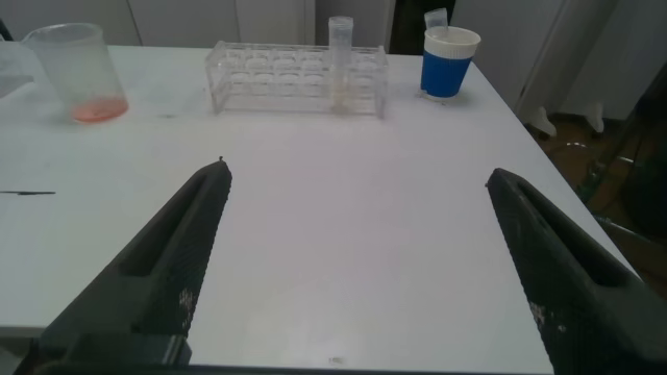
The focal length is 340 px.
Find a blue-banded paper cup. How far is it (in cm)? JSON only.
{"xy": [450, 48], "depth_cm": 45.8}
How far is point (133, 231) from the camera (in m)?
0.314
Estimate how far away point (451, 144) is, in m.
0.432
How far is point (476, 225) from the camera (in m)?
0.331
